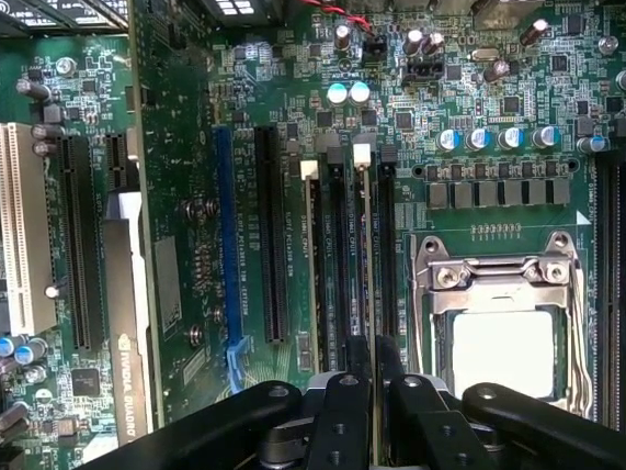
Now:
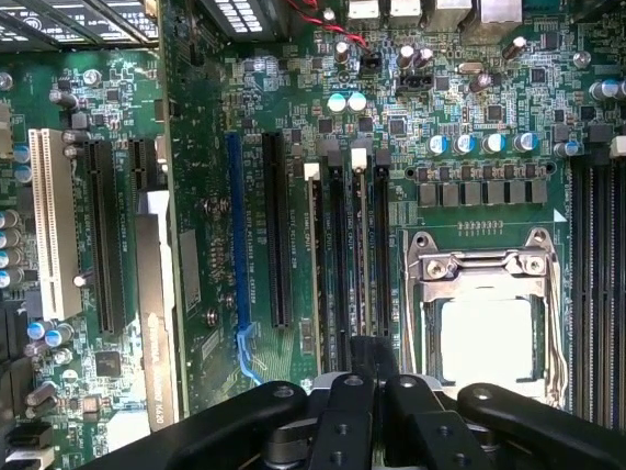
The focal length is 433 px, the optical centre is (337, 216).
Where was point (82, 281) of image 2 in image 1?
[55, 292]
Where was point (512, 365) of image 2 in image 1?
[531, 381]
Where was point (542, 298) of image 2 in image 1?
[564, 309]
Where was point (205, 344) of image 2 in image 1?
[187, 366]
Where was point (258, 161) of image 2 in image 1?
[250, 159]
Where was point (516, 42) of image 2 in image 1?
[537, 25]
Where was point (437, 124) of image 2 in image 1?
[448, 117]
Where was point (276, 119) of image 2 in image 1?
[270, 112]
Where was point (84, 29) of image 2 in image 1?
[58, 12]
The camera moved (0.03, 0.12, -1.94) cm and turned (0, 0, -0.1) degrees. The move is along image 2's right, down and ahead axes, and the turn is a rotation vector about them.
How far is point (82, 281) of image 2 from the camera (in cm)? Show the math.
In image 1: (55, 292)
Lens distortion: small
With the camera's turn undone = (55, 292) rotated by (0, 0, 0.1) degrees = (55, 292)
Parallax in x = 55 - 82 = -27 px
Pixels from centre = 55 - 337 = -282 px
Depth = (focal length · move right - pixels from centre · move ahead) / parallax = (433 · 0.03 - (-282) · (-1.94)) / (-27) = (12.99 - 547.08) / (-27) = -534.09 / (-27) = 19.8 cm
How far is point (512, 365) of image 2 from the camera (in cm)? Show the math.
In image 1: (531, 381)
Lens distortion: small
With the camera's turn undone = (531, 381) rotated by (0, 0, 0.1) degrees = (531, 381)
Parallax in x = 531 - 512 = 19 px
Pixels from centre = 531 - 337 = 194 px
Depth = (focal length · move right - pixels from centre · move ahead) / parallax = (433 · 0.03 - 194 · (-1.94)) / 19 = (12.99 - (-376.36)) / 19 = 389.35 / 19 = 20.5 cm
